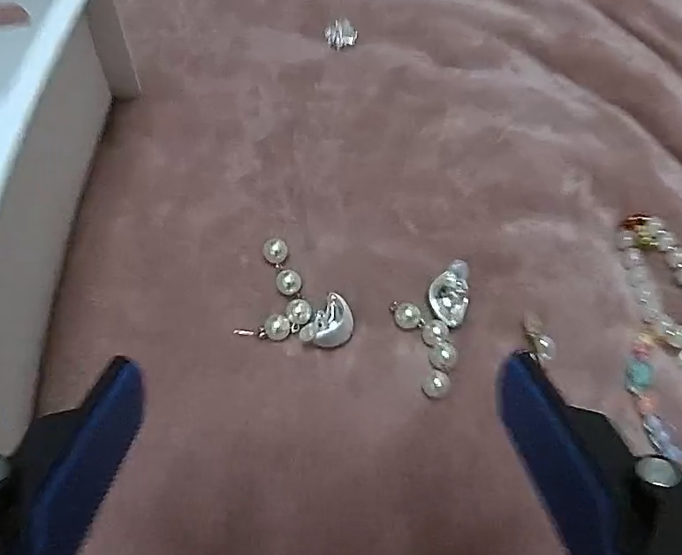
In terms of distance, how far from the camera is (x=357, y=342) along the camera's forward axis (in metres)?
0.237

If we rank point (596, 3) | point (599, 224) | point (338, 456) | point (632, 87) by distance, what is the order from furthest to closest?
point (596, 3) > point (632, 87) > point (599, 224) > point (338, 456)

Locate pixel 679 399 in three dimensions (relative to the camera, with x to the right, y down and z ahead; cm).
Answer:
(16.0, 6.2, 21.7)

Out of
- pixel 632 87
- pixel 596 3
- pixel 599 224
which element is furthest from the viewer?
pixel 596 3

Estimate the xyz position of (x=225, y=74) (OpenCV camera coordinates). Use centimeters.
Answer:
(-6.9, -12.1, 30.4)

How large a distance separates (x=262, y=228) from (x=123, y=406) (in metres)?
0.171

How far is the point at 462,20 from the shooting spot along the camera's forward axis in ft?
1.060

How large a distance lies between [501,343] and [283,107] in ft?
0.567

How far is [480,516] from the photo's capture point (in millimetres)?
201

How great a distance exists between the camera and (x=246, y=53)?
31.1 cm

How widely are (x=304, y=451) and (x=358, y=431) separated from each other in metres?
0.024

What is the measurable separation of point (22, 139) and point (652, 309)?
29.0 cm

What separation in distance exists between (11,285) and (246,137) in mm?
149

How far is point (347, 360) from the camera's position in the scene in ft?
0.768

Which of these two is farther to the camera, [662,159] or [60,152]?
[662,159]

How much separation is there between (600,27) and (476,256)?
0.210m

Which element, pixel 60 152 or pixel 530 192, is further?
pixel 530 192

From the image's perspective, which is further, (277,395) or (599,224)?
(599,224)

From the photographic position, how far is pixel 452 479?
20.9cm

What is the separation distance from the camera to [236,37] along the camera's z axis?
317mm

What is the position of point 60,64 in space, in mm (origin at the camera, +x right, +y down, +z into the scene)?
(-125, -93, 205)

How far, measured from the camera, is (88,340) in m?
0.236

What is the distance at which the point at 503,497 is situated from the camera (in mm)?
203
